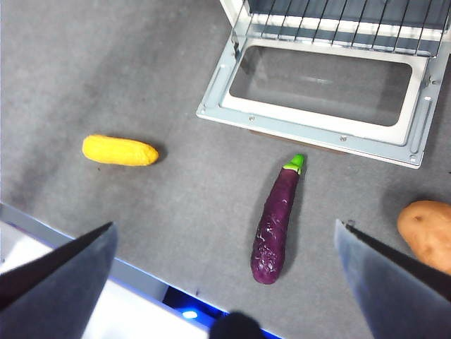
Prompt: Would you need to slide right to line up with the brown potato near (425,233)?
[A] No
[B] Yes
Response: [B]

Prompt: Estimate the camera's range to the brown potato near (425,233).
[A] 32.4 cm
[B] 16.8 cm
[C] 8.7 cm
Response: [A]

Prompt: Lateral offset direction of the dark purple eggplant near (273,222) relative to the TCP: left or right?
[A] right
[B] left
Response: [A]

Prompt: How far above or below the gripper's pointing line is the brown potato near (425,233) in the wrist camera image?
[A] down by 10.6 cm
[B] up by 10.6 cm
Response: [A]

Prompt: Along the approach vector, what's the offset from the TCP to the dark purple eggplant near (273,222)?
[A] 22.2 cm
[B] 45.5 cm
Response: [A]

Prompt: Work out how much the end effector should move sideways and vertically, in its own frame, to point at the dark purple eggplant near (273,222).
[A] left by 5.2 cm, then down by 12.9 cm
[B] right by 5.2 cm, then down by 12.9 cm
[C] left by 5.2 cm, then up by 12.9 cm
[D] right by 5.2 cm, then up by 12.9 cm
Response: [B]

